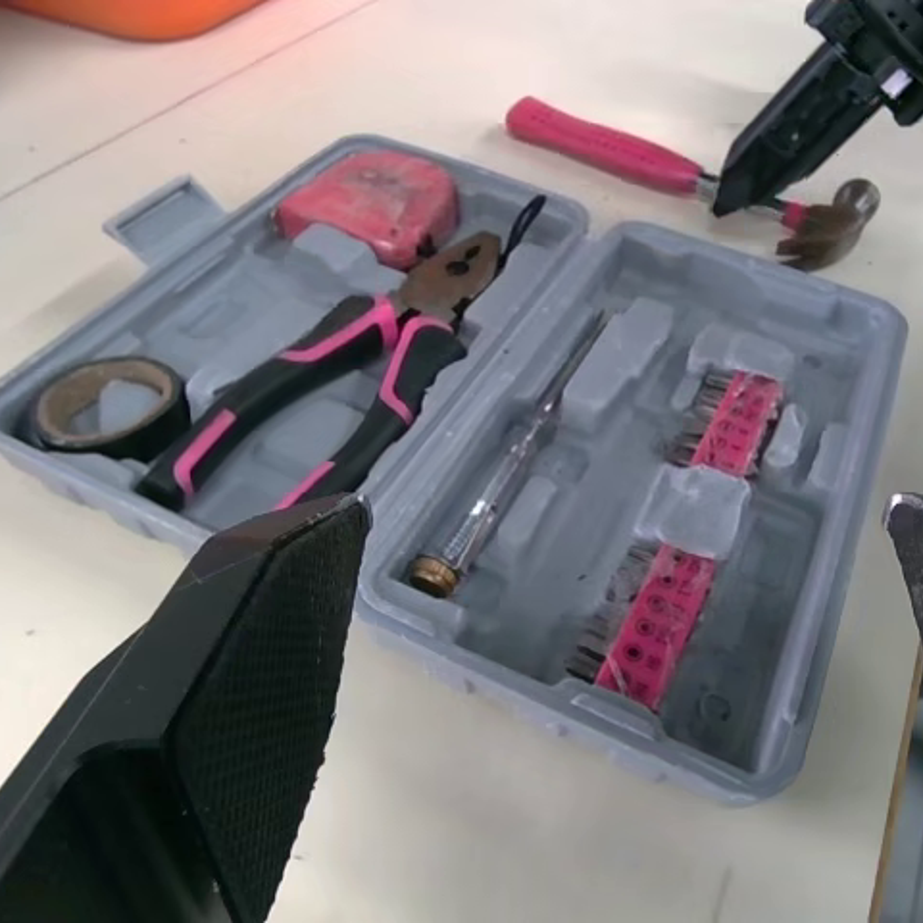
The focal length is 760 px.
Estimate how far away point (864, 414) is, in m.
0.251
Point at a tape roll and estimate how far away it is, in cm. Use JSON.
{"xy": [110, 400], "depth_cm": 23.6}
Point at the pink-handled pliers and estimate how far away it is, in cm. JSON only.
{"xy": [295, 374], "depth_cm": 24.4}
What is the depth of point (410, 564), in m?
0.206
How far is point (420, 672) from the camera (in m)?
0.197
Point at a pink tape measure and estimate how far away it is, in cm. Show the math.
Location: (370, 200)
Endpoints: (303, 182), (457, 226)
Apparent size = sqrt((457 - 303)**2 + (226 - 182)**2) = 160 px
Physical size ~ 6.3 cm
Depth = focal length * physical size / apparent size = 760 * 6.3 / 160 = 29.9 cm
